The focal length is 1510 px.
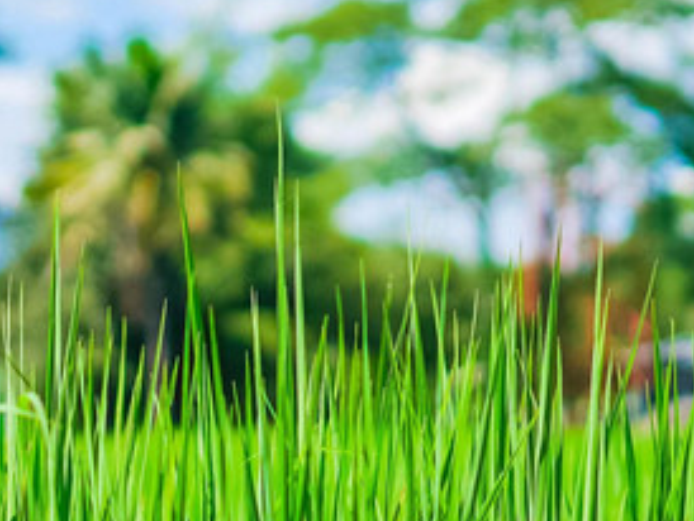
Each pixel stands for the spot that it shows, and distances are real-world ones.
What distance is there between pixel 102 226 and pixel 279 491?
3194 cm

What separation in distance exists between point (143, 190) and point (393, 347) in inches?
1241

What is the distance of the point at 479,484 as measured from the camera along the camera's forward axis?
1570 millimetres

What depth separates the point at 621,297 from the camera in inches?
1337

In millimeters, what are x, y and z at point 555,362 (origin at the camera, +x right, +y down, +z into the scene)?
(199, 98, 1435)

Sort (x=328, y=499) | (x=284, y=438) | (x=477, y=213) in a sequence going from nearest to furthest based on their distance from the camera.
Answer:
(x=284, y=438), (x=328, y=499), (x=477, y=213)

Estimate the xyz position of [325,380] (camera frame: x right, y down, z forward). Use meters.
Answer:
(-0.02, 0.13, 1.63)

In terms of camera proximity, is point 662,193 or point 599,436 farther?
point 662,193

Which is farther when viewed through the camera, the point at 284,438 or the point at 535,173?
the point at 535,173

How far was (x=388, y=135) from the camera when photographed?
32.0m

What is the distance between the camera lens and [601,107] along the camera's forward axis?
30239 millimetres

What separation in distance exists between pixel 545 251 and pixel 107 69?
37.3 ft

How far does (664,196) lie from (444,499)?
30535 millimetres

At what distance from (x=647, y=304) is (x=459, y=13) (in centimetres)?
3120

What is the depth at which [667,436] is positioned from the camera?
5.09 ft

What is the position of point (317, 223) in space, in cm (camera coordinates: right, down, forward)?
(-65, -83, 3387)

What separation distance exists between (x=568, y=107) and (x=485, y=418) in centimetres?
2899

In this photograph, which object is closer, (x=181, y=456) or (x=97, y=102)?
(x=181, y=456)

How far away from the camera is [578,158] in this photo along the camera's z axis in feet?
100

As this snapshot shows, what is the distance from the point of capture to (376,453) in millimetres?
1627

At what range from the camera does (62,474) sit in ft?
4.85

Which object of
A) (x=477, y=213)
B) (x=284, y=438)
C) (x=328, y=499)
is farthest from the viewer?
(x=477, y=213)

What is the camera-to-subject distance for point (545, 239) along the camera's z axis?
2982cm
